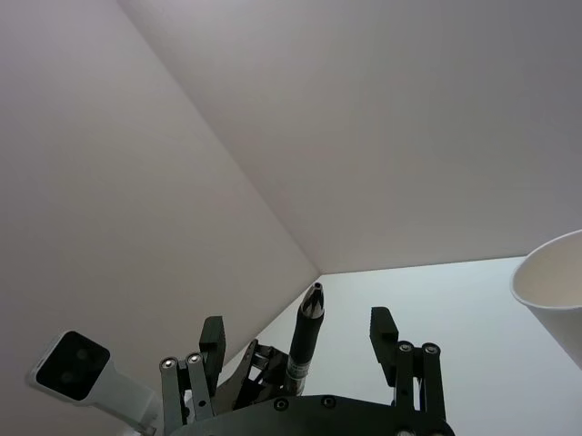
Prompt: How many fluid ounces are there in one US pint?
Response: There are 16 US fluid ounces in one US pint.

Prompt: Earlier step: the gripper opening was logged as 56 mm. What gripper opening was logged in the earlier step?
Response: 56 mm

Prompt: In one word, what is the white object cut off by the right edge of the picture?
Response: Cup

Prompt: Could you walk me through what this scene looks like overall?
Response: Dark gripper fingers reach in from the bottom of the view, with a black pen-like object standing between them. Behind them are a white surface and plain, pale walls meeting at a corner. A white, cup-like object is partly visible at the right edge, and a pale device with a black face sits at the lower left.

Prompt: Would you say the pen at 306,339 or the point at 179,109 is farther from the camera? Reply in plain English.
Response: In terms of distance to the camera, between the pen at 306,339 and the point at 179,109 the larger belongs to the point at 179,109.

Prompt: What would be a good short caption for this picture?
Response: A robot gripper with a black pen-like object between its open fingers, in front of a plain white surface.

